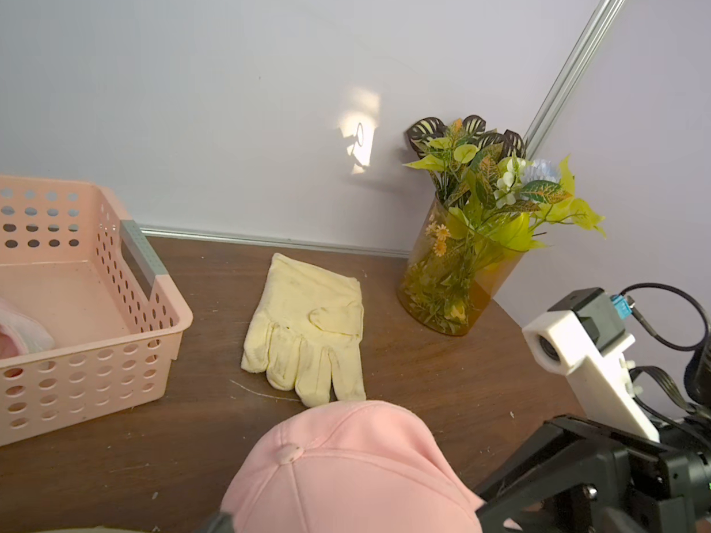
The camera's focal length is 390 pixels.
Judge whether the surface at (351, 29) lies more than 100 cm away from the camera. Answer yes or no.
No.
Is it the surface at (88, 503) or the surface at (160, 156) that's closer to the camera?
The surface at (88, 503).
How far into the scene is the surface at (40, 259), counting from the camera? Round it.
~43 cm.
camera to the surface at (69, 303) distance pls
Round it.
~40 cm.
What's the z-distance of the surface at (209, 152) from the camera? Round it.
~54 cm.
